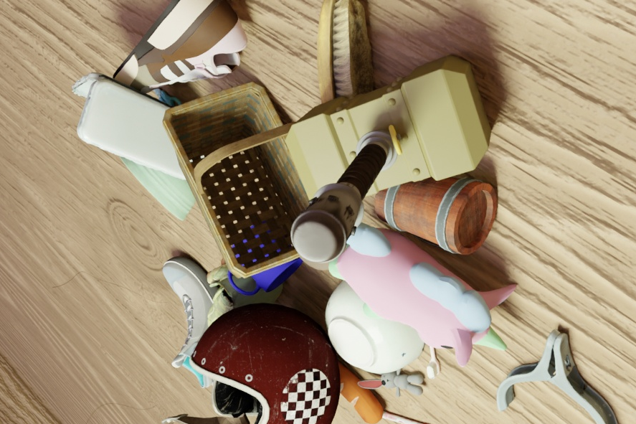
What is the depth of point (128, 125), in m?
0.92
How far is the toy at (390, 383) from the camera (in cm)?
98.6
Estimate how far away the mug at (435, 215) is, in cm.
74.5
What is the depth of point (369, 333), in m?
0.90
